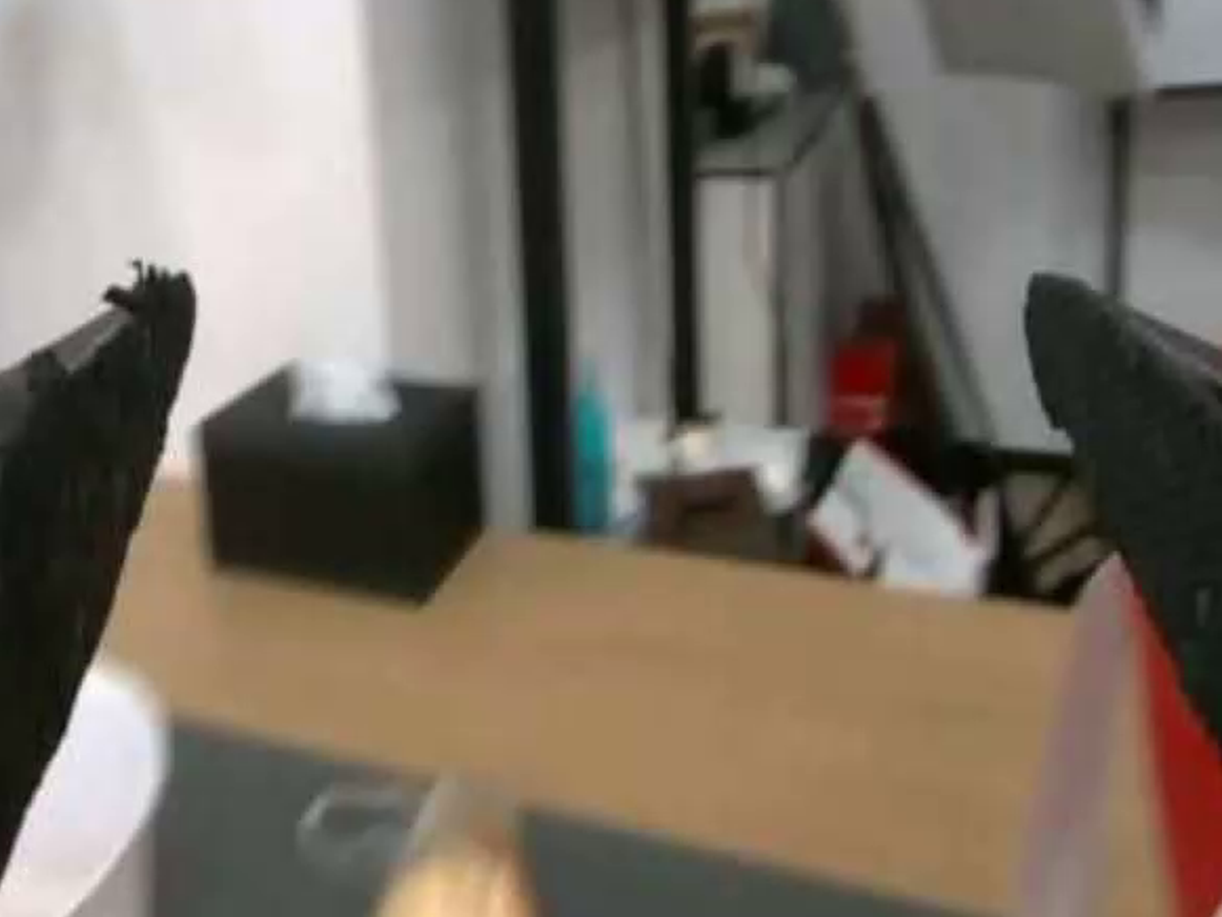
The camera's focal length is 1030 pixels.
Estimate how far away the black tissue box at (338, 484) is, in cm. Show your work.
Actual size ≈ 21.4 cm
Opposite edges: (205, 473), (480, 497)
Apparent size = √((480 - 205)² + (497 - 473)²) = 276 px
Distance from the camera = focal length · actual size / apparent size = 1030 · 21.4 / 276 = 79.9 cm
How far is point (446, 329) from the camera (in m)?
0.950
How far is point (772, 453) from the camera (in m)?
1.300
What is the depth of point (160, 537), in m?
0.887
